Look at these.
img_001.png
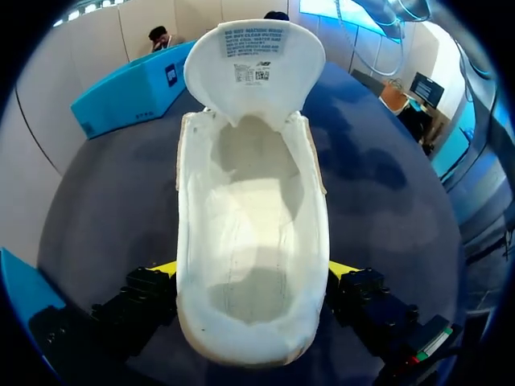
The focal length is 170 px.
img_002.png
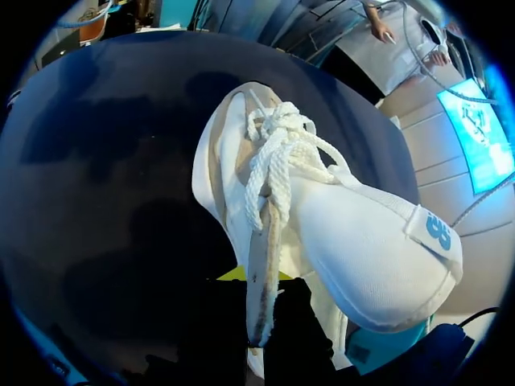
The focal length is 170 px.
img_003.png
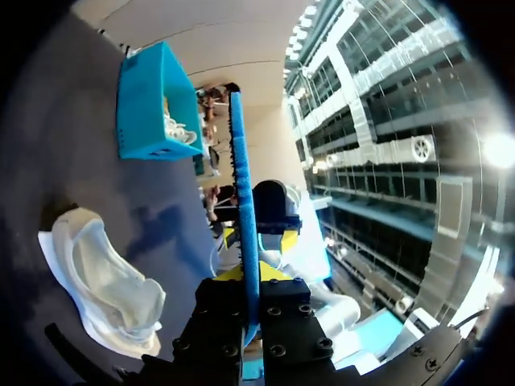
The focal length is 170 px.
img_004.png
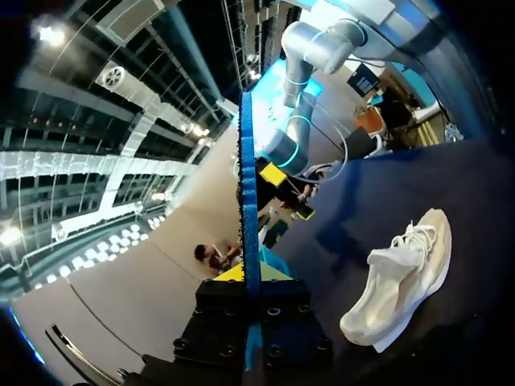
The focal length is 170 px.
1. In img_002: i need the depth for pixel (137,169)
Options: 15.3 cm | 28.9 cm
15.3 cm
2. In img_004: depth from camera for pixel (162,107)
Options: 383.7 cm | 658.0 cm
383.7 cm
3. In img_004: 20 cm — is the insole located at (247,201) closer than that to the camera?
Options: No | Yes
Yes
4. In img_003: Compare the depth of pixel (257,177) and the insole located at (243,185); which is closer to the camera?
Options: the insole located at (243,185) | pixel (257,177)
the insole located at (243,185)
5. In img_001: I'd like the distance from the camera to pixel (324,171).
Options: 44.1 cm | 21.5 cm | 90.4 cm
21.5 cm
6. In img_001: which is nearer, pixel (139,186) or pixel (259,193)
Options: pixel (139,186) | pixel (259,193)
pixel (259,193)
